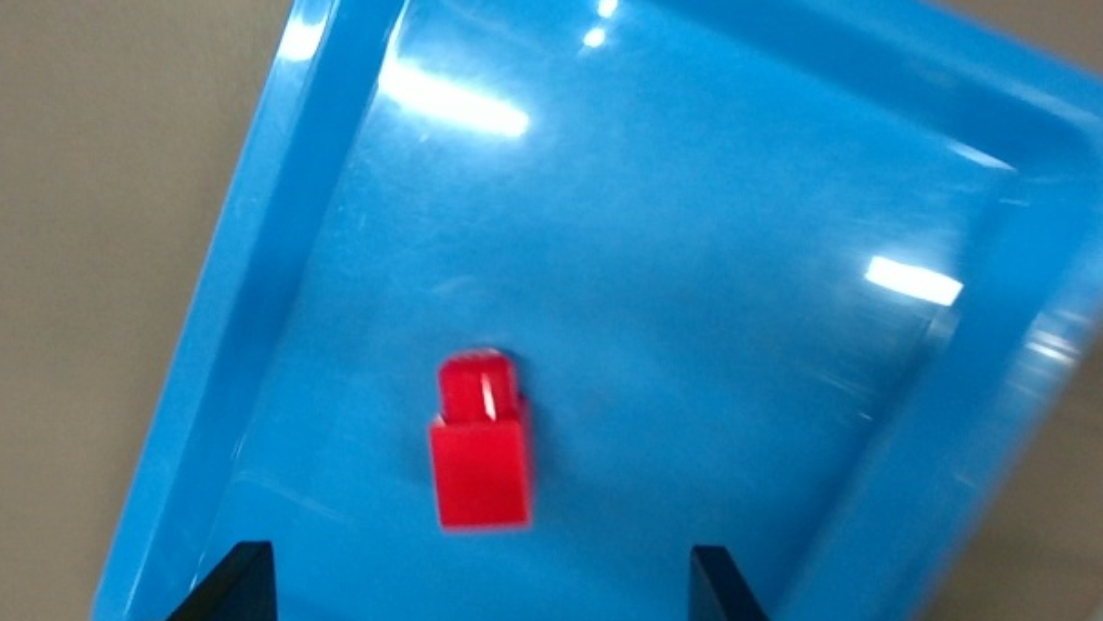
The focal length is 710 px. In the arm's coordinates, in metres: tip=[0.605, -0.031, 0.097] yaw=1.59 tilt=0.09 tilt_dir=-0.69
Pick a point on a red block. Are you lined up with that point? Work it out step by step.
Red block: pixel (481, 427)
Where the gripper would land: (506, 480)
Gap right in the image: about -0.008 m
Gap up in the image: about 0.018 m
Image right, in the arm's axes = (cos(yaw), sin(yaw)) = (cos(1.59), sin(1.59)) = (-0.019, 1.000)
Image up, in the arm's axes = (-sin(yaw), cos(yaw)) = (-1.000, -0.019)
Move = gap right * image right + gap up * image up = -0.008 * (-0.019, 1.000) + 0.018 * (-1.000, -0.019) = (-0.018, -0.008) m
Goal = tip + move = (0.605, -0.031) + (-0.018, -0.008) = (0.587, -0.039) m
Distance to move = sqrt((-0.018)^2 + (-0.008)^2) = 0.01970 m
Lined up (within 0.02 m)? 0.01970 < 0.02, so yes
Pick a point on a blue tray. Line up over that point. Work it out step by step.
Blue tray: pixel (765, 212)
Where the gripper would land: (506, 480)
Gap right in the image: about 0.089 m
Gap up in the image: about 0.084 m
Image right, in the arm's axes = (cos(yaw), sin(yaw)) = (cos(1.59), sin(1.59)) = (-0.019, 1.000)
Image up, in the arm's axes = (-sin(yaw), cos(yaw)) = (-1.000, -0.019)
Move = gap right * image right + gap up * image up = 0.089 * (-0.019, 1.000) + 0.084 * (-1.000, -0.019) = (-0.086, 0.087) m
Goal = tip + move = (0.605, -0.031) + (-0.086, 0.087) = (0.519, 0.056) m
Distance to move = sqrt((-0.086)^2 + 0.087^2) = 0.122 m
Lined up before the move (within 0.02 m)? 0.122 >= 0.02, so no
